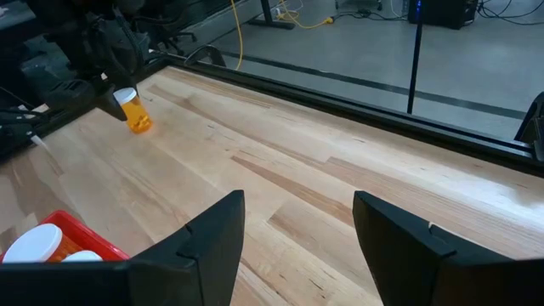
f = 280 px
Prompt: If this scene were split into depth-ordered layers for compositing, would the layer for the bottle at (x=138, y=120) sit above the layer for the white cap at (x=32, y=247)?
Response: No

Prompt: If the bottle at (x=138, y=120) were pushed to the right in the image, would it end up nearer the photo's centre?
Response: Yes

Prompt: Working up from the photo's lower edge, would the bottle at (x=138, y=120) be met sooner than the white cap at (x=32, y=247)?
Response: No

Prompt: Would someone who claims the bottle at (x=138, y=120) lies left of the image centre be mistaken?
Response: No

